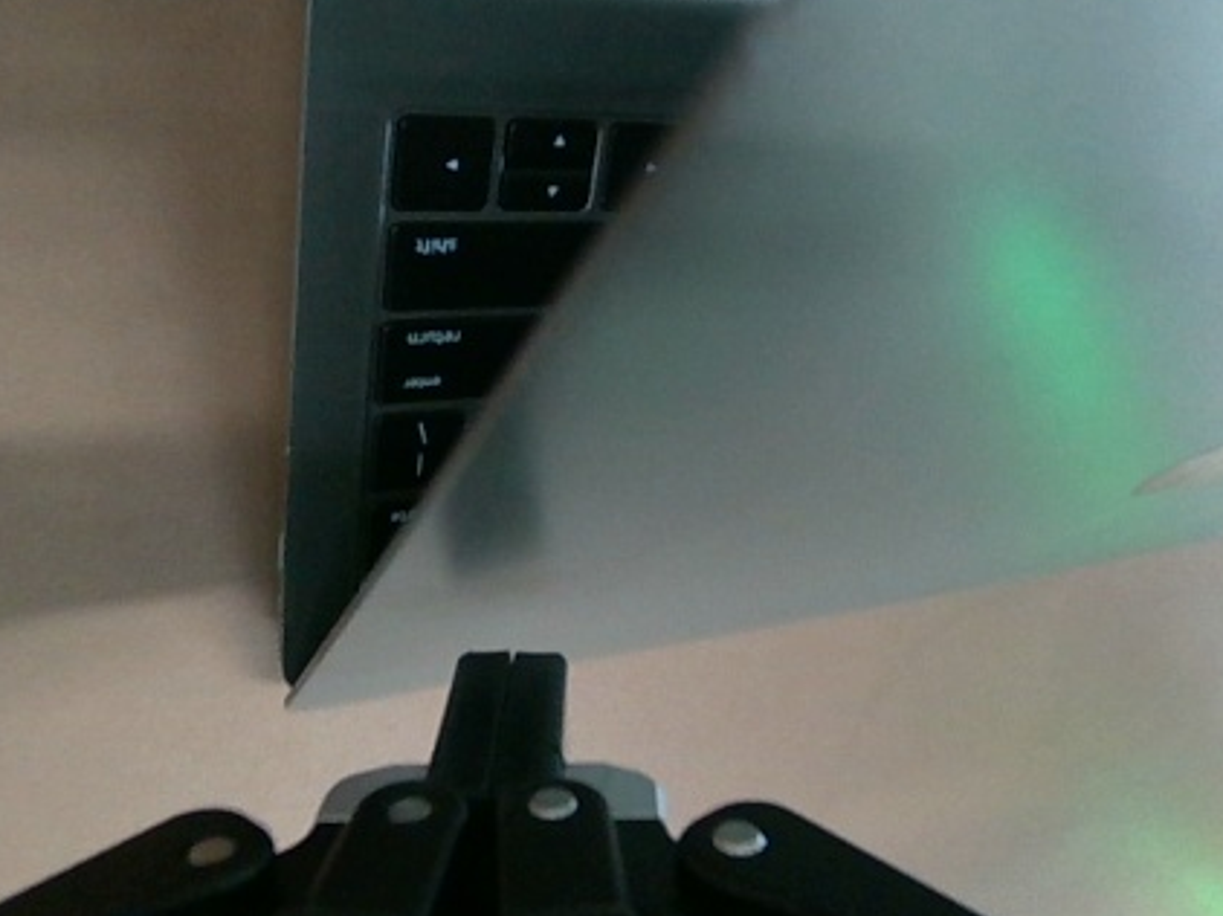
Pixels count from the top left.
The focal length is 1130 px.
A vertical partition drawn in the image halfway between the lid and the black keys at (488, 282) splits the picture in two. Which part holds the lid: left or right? Right
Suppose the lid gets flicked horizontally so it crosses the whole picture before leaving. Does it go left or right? Left
